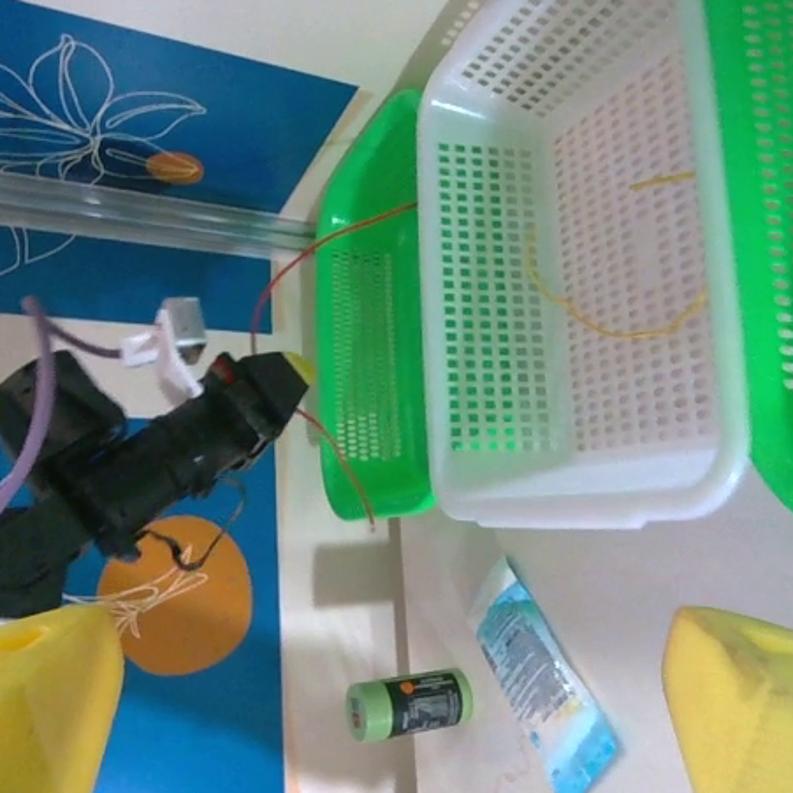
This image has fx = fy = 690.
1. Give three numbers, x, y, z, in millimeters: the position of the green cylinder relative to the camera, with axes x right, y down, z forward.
15, 276, 609
